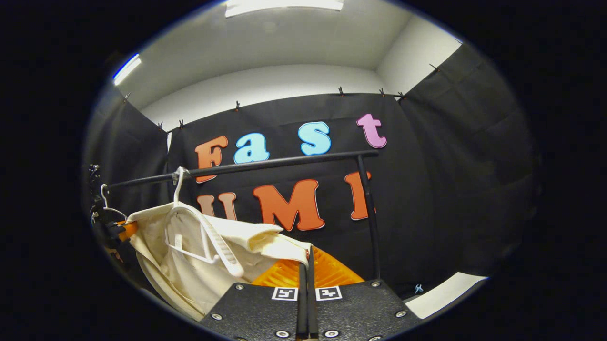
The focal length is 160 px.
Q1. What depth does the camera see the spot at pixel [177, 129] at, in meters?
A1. 0.958m

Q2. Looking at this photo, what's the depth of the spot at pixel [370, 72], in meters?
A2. 2.015m

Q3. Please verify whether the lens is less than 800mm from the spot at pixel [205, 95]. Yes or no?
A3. No

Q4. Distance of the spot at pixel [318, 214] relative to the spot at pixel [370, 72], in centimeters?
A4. 285.1cm

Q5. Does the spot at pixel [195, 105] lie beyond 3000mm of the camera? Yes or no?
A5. No

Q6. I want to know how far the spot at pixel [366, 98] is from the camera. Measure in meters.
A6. 1.077m

